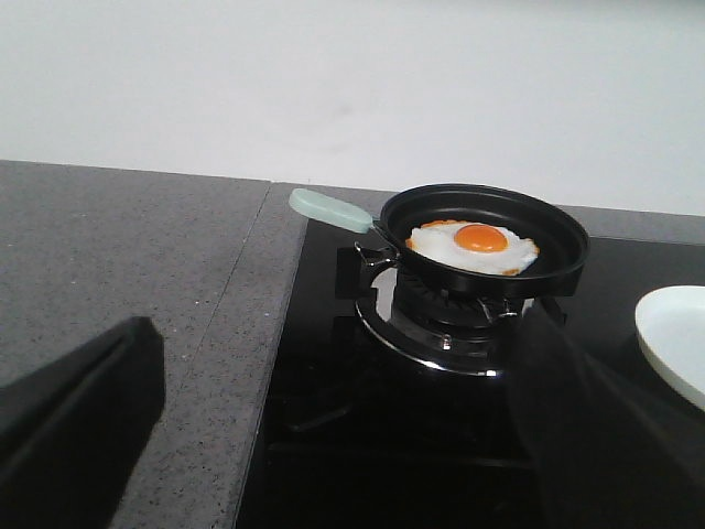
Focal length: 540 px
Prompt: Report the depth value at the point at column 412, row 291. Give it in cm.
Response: 44.4 centimeters

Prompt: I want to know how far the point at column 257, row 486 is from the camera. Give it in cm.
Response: 31.3 centimeters

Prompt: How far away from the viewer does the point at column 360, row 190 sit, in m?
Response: 0.726 meters

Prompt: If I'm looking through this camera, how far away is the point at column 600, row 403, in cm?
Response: 8.0 centimeters

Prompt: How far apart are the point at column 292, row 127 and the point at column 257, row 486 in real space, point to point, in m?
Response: 0.470 meters

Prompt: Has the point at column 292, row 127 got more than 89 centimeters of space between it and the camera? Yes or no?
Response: No

